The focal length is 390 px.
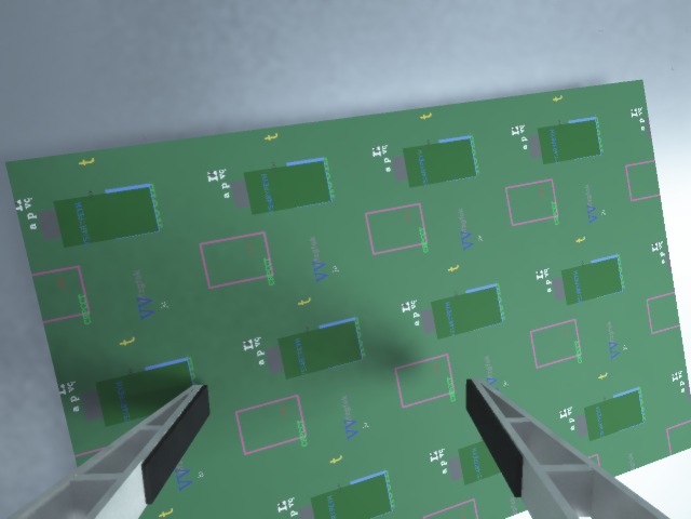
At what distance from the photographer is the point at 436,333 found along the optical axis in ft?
0.477

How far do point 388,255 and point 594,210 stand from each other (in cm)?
8.9

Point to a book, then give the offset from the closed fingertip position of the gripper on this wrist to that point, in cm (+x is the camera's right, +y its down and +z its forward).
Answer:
(366, 301), offset (1.0, -2.9, 1.4)

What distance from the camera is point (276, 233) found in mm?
133

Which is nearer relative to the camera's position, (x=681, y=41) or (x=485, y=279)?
(x=485, y=279)

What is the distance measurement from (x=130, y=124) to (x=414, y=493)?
0.165m

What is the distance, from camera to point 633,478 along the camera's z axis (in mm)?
180

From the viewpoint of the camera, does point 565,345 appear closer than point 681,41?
Yes

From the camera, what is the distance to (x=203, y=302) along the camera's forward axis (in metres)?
0.128

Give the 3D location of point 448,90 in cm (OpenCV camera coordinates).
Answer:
(4.2, -6.8, 15.9)

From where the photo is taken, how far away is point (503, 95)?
0.539 ft

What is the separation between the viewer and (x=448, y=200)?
0.146 meters

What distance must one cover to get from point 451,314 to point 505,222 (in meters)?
0.041

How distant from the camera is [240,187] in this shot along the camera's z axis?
13.0 cm

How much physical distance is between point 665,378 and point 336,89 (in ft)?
0.598

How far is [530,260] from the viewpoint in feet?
0.503

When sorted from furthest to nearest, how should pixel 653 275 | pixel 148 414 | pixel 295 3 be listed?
1. pixel 653 275
2. pixel 295 3
3. pixel 148 414

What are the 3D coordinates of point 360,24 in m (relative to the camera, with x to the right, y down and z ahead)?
(0.006, -0.090, 0.151)
